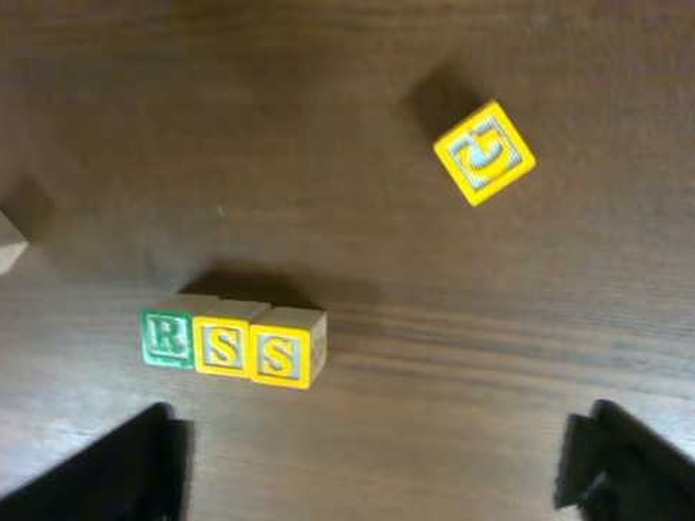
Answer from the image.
the stray cube near x=482, y=152 aperture needed:
3.0 cm
the stray cube near x=482, y=152 depth:
18.9 cm
